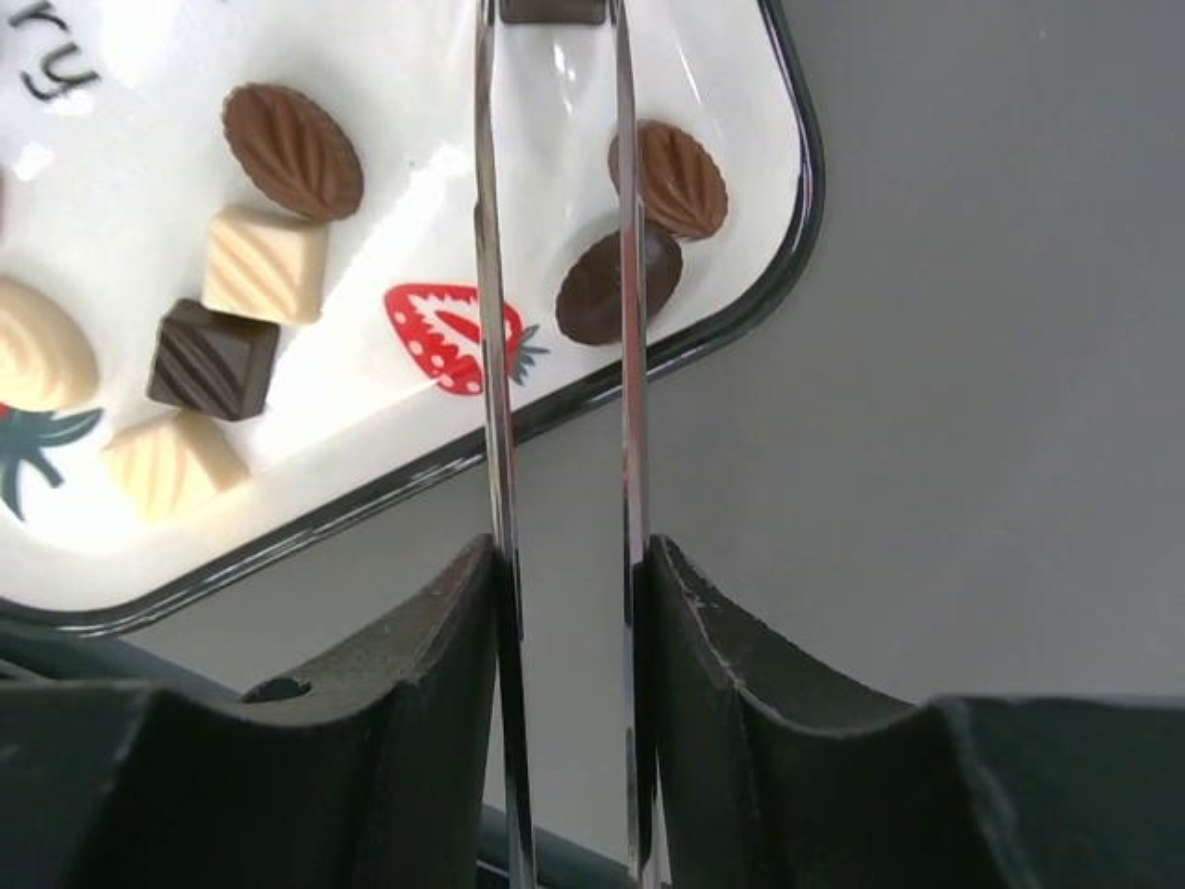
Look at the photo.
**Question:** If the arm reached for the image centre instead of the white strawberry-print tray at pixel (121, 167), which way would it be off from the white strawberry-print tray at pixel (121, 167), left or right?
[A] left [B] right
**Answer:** [B]

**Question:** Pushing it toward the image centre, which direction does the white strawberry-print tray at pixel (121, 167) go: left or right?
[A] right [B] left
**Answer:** [A]

